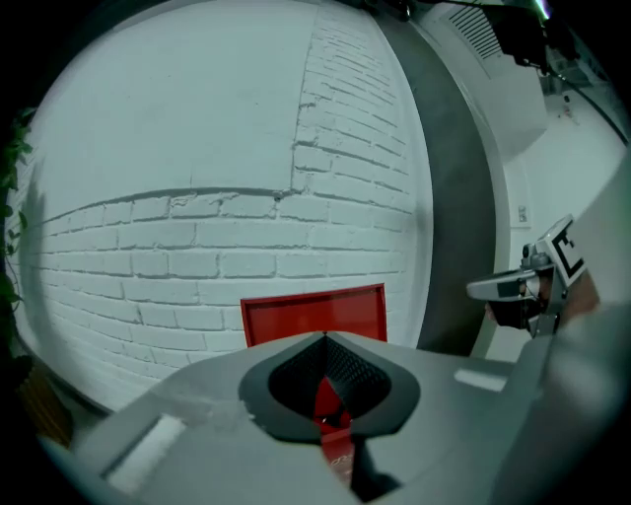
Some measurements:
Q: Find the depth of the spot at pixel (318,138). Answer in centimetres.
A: Around 31.1 cm.
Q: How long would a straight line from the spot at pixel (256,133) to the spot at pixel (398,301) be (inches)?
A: Looks like 24.0 in.
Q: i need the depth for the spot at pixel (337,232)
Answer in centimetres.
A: Depth: 35.2 cm.
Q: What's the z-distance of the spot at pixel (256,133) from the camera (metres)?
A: I'd say 0.266 m.
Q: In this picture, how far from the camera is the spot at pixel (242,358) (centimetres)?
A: About 6.6 cm.
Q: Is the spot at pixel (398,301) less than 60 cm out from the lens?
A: yes
